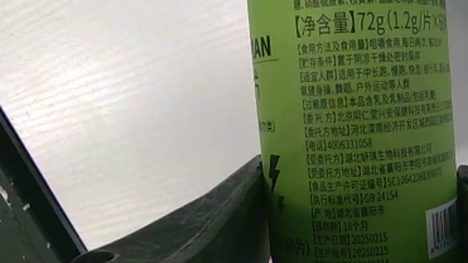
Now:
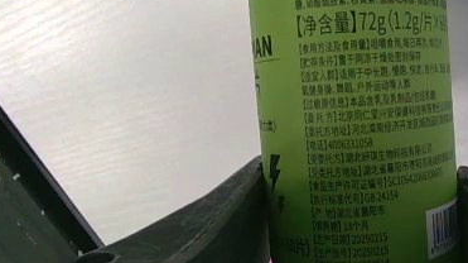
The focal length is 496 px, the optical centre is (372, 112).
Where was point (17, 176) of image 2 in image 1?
[27, 207]
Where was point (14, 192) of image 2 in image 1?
[23, 224]
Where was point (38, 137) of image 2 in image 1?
[50, 166]
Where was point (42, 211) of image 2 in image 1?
[48, 244]
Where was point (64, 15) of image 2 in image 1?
[85, 45]
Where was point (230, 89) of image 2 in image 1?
[236, 116]
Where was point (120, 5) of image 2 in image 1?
[137, 35]
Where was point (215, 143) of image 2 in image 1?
[220, 172]
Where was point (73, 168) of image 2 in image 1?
[82, 198]
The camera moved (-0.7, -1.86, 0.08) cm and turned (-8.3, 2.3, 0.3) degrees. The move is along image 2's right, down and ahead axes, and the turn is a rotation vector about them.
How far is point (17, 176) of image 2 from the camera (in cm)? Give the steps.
Match in image 1: (27, 207)
Lens distortion: too large to triangulate
Depth by eye ≈ 24.3 cm
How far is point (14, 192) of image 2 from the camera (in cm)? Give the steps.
Match in image 1: (23, 224)
Lens distortion: too large to triangulate
Depth by eye ≈ 24.7 cm
